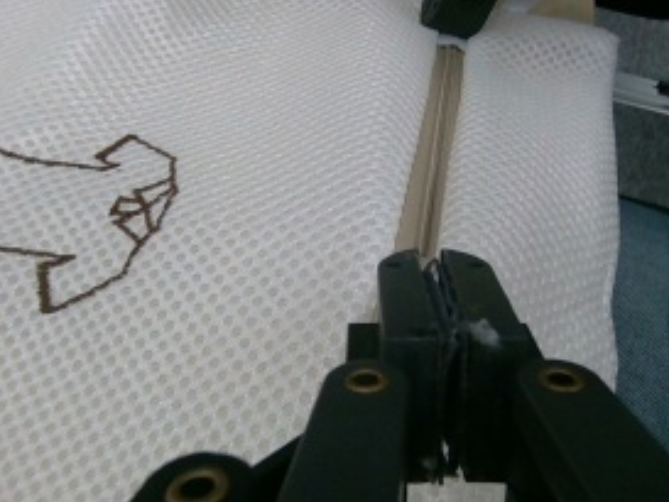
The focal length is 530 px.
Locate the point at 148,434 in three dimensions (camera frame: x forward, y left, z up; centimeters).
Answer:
(14.8, 5.0, -5.0)

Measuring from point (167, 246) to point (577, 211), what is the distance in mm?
141

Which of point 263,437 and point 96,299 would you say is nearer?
point 263,437

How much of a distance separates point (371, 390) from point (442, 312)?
24 millimetres

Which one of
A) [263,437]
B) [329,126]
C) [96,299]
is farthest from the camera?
[329,126]

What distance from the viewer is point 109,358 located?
0.157m

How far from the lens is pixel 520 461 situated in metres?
0.070

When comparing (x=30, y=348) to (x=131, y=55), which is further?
(x=131, y=55)

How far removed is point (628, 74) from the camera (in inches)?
45.14

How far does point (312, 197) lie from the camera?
0.611 feet

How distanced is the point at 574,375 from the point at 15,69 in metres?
0.213

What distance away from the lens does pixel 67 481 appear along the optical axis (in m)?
0.141

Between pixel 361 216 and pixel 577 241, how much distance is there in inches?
3.02

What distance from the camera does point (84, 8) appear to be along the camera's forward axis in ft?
0.699

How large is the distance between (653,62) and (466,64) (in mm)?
1272

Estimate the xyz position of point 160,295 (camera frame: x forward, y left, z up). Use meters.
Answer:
(0.166, 0.052, -0.013)

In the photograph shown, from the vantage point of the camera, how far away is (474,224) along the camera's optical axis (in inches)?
7.06

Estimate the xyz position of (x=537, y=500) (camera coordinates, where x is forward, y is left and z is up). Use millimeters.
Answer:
(65, -26, -32)

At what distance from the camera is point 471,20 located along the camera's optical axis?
0.723ft

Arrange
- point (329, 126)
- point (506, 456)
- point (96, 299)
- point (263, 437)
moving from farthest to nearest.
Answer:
point (329, 126) > point (96, 299) > point (263, 437) > point (506, 456)

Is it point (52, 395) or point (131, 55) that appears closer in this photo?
point (52, 395)

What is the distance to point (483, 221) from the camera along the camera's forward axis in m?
0.181

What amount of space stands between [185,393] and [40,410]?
0.037 metres
